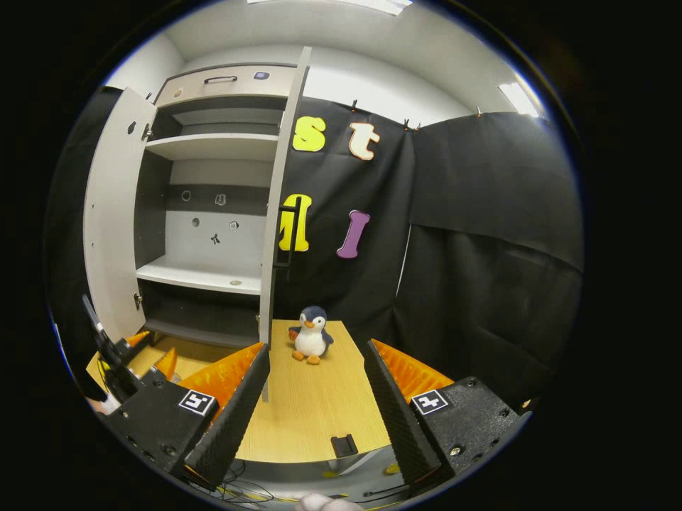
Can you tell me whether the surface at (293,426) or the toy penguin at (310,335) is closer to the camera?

surface at (293,426)

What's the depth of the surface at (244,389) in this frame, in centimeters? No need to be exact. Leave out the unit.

8

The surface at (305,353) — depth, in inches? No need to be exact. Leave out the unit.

27

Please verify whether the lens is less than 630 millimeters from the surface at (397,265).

no

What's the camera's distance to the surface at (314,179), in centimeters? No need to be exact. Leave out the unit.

111

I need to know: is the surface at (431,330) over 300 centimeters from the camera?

no

